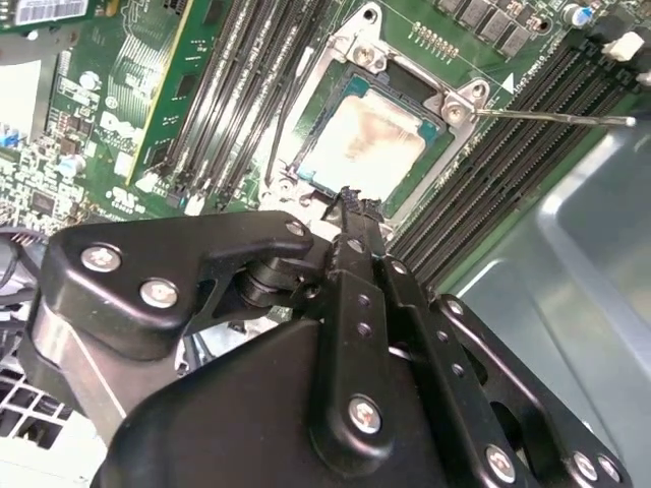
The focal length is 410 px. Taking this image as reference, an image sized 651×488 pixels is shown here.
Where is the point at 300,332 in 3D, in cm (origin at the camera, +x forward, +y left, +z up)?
(8.2, 0.5, -1.8)

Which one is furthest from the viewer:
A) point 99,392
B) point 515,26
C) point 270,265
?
point 515,26

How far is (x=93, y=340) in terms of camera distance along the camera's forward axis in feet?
0.216

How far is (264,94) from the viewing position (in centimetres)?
17.5

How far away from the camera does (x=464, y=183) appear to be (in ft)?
0.645

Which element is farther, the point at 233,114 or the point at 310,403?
the point at 233,114

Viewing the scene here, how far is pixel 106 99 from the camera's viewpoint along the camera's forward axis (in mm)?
181

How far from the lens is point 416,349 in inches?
3.59

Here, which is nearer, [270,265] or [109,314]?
[109,314]

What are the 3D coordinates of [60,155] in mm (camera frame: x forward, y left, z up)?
(197, 130, 43)

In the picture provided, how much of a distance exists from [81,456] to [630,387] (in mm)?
258

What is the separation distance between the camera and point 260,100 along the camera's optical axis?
0.580 feet

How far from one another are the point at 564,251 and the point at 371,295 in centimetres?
12.5

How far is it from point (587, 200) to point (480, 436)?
0.155 m

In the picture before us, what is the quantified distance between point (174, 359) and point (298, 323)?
0.026 m

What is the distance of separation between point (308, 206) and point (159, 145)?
7.3 centimetres

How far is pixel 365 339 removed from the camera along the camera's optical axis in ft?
0.263

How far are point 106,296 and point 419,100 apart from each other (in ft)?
0.499

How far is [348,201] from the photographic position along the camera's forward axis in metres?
0.157

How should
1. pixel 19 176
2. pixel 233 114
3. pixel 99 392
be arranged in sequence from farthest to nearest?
pixel 19 176
pixel 233 114
pixel 99 392

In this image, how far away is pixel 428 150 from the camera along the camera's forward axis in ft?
0.614

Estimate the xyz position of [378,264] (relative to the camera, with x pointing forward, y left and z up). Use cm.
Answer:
(12.9, -1.8, -0.7)

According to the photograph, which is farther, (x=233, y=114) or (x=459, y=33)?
(x=233, y=114)
